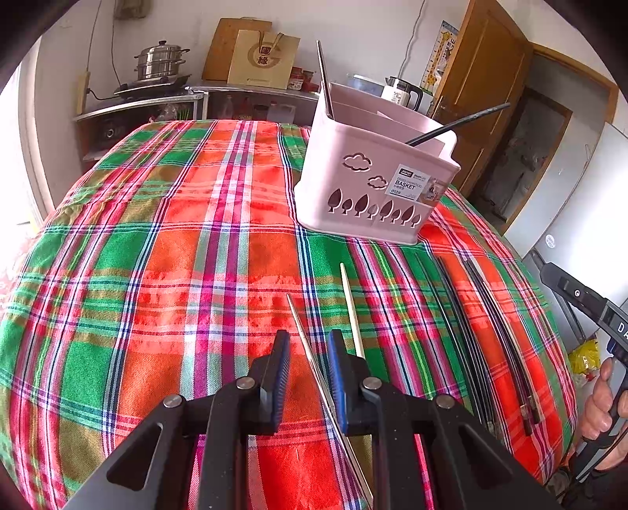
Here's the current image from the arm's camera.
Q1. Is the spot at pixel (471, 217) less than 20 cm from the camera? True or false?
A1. false

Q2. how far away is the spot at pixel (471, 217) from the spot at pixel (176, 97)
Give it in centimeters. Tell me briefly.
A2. About 113.7 cm apart.

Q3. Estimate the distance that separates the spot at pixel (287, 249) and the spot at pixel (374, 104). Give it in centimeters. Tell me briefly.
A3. Looks like 19.6 cm.

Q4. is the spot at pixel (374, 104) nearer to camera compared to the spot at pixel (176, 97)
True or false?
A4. true

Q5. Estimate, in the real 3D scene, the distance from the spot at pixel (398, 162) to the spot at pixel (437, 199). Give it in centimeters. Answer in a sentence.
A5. It's about 6.9 cm.

